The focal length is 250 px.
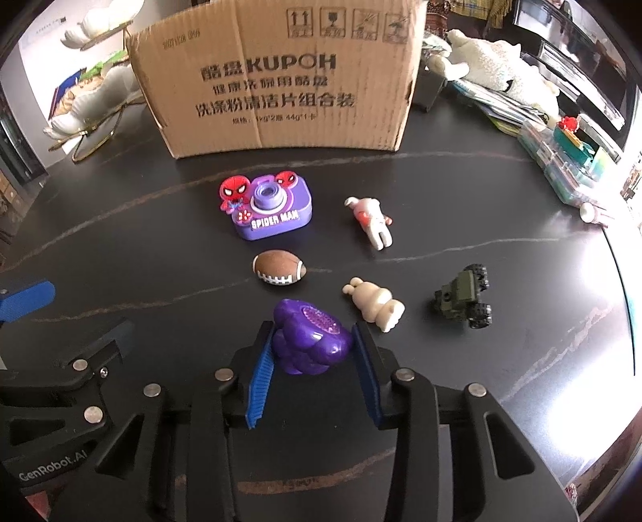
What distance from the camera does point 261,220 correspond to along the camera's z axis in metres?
0.151

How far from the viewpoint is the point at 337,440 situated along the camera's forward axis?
106mm

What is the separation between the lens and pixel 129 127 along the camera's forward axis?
300mm

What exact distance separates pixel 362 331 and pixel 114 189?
0.990 ft

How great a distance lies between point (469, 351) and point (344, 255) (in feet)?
0.339

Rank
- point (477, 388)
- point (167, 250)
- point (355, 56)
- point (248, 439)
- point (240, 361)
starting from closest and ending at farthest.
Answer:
point (477, 388) < point (240, 361) < point (248, 439) < point (355, 56) < point (167, 250)

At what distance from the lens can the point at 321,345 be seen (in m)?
0.095

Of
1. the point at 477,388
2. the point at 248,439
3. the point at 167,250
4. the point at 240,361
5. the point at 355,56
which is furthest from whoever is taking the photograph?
the point at 167,250

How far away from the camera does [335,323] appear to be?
0.360 feet

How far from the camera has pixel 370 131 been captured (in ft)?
0.629

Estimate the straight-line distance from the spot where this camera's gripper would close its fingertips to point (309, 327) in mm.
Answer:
33

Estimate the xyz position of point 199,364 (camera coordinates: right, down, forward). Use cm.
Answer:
(-6.9, 6.2, 12.7)

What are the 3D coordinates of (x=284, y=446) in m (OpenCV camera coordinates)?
(-0.016, 0.099, 0.104)

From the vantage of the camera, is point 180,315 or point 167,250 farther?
point 167,250

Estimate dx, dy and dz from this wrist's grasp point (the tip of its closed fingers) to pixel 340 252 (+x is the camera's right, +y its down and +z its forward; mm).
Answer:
(16, -42, 31)

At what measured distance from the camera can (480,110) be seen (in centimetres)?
28.4

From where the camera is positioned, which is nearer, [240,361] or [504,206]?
[240,361]

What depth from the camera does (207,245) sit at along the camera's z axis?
167mm

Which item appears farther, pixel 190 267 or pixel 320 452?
pixel 190 267

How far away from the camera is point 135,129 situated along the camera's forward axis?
0.287m

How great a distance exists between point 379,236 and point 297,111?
4.85 inches

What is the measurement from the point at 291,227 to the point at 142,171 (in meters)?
0.210

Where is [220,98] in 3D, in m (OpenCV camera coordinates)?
(-0.078, -0.135, 0.161)

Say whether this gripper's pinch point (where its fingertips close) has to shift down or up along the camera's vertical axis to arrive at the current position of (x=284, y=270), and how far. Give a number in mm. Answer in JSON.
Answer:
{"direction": "up", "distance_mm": 32}

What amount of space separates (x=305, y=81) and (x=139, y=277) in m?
0.197

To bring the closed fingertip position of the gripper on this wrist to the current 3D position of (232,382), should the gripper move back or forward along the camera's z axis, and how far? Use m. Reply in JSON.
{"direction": "back", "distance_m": 0.056}

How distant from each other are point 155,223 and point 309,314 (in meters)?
0.165
